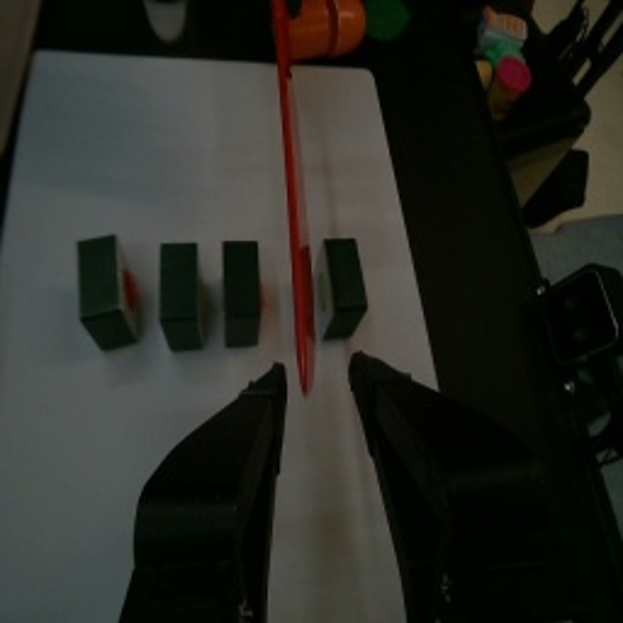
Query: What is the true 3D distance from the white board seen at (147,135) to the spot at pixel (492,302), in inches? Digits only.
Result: 9.7
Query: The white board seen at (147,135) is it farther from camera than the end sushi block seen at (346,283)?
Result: Yes.
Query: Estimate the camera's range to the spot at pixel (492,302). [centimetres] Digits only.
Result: 25.1
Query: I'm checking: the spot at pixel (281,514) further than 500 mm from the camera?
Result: No.
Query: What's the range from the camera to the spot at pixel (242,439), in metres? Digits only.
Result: 0.088
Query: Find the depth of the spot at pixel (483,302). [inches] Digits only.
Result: 9.8
